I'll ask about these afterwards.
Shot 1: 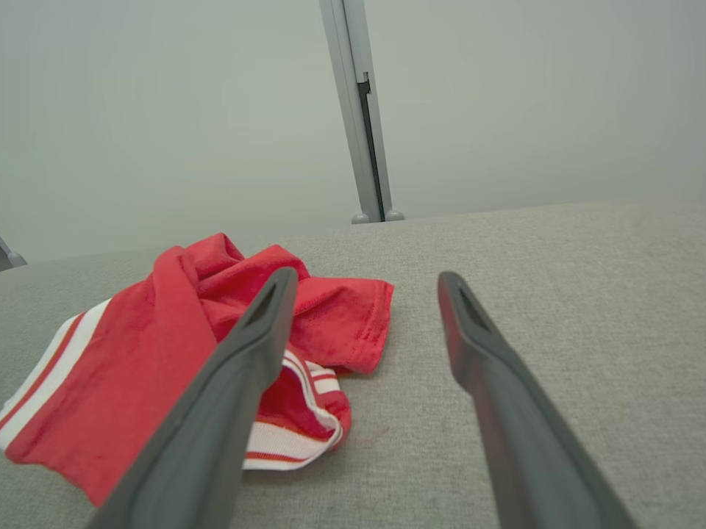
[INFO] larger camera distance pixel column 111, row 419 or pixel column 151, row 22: Pixel column 151, row 22.
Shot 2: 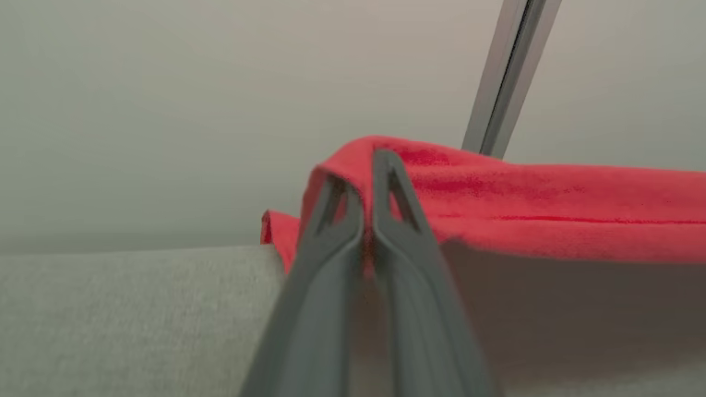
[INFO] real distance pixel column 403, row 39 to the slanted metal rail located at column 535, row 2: 14.9 cm.
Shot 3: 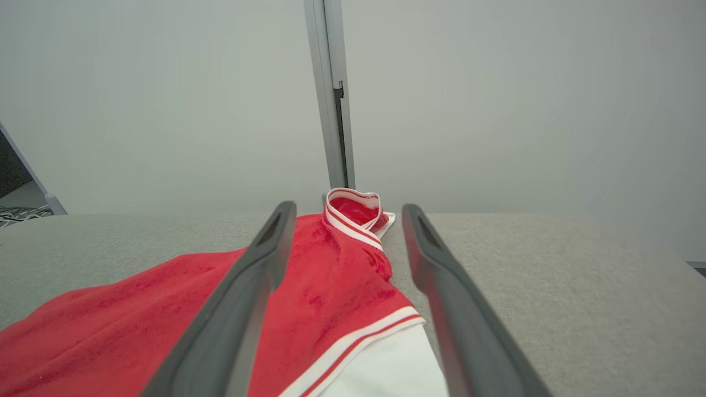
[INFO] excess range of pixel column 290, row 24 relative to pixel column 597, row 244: 22.1 cm.
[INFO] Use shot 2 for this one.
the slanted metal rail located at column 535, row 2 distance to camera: 45.4 cm.
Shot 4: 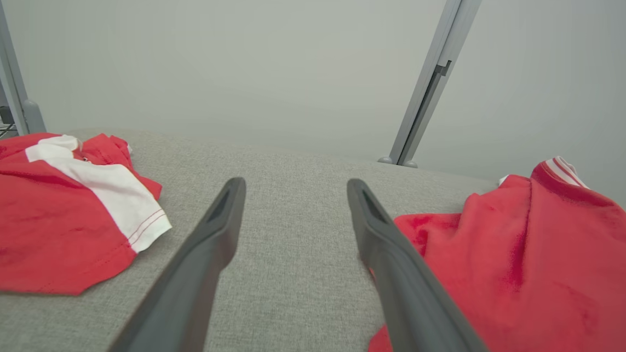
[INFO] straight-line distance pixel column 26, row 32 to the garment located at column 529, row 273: 100.9 cm.
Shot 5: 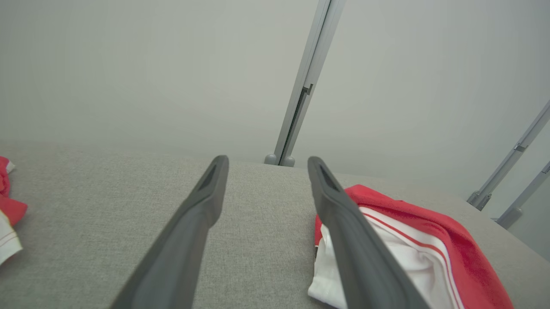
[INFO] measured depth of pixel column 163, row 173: 32.8 cm.
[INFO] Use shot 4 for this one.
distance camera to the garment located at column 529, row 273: 21.2 cm.
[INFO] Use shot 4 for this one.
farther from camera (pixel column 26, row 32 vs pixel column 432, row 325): Pixel column 26, row 32.
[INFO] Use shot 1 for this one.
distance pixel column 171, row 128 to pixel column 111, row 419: 70.1 cm.
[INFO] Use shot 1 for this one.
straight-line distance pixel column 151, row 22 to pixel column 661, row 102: 86.8 cm.
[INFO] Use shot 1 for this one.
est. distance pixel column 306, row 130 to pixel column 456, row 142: 27.7 cm.
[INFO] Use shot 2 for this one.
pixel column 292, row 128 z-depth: 50.9 cm.
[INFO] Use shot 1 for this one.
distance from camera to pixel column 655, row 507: 14.7 cm.
